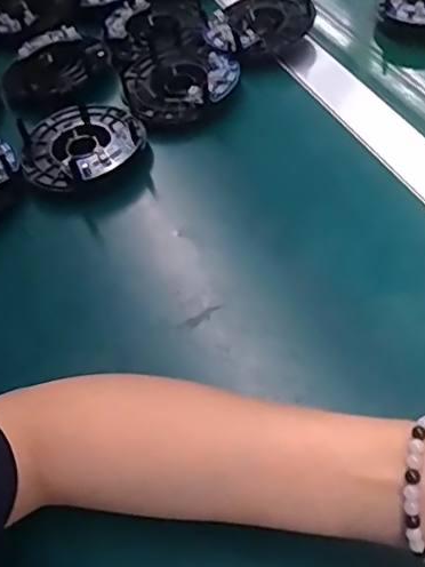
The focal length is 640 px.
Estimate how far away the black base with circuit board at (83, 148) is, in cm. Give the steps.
Opposite edges: (21, 167), (144, 125)
Real size ≈ 10.7 cm
Apparent size = sqrt((144 - 21)^2 + (167 - 125)^2) = 130 px
Distance = focal length * real size / apparent size = 640 * 10.7 / 130 = 52.7 cm
